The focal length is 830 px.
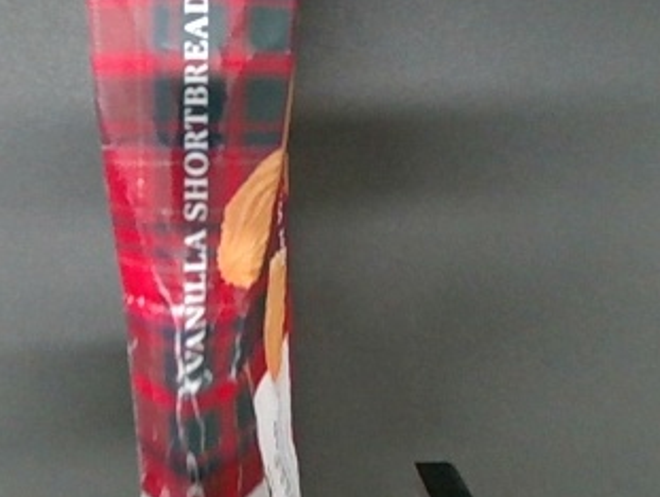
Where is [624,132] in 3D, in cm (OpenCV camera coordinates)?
(9.1, -3.7, 27.0)

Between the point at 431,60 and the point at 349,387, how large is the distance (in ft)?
0.357

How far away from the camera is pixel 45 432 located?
268 millimetres

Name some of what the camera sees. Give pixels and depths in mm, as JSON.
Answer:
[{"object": "red cookie box", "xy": [204, 251], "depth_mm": 154}]

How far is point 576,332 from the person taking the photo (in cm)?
28.4

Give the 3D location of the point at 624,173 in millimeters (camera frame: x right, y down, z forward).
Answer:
(92, -24, 273)

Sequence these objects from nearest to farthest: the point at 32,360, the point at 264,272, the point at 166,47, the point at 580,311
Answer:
1. the point at 166,47
2. the point at 264,272
3. the point at 32,360
4. the point at 580,311

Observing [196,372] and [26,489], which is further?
[26,489]

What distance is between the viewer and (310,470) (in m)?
0.284

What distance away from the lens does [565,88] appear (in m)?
0.264

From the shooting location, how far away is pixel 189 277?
154mm

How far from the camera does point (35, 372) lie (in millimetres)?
263

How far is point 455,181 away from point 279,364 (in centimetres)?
8.2

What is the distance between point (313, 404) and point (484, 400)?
0.189 ft

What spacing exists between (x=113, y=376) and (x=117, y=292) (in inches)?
1.15

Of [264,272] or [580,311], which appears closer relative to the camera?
[264,272]

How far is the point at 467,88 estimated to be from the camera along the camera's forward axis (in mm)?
259

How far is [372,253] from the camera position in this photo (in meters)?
0.268
